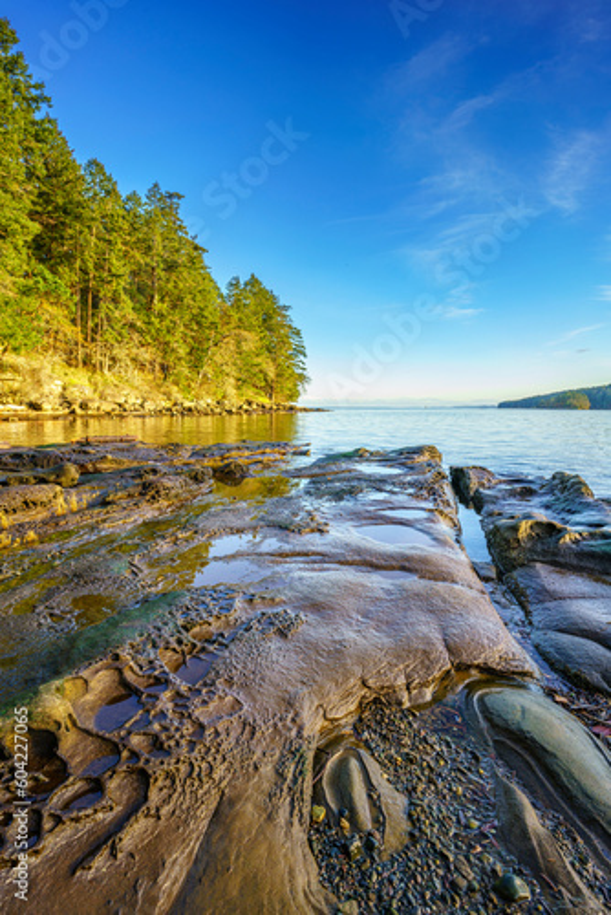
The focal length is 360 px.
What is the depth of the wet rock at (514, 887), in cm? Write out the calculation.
Endpoints: (494, 888), (529, 888)
Real span ≈ 12.7 cm
Span in the image = 529 - 494 = 35 px
Depth = focal length * real span / span in the image = 360 * 12.7 / 35 = 130.6 cm
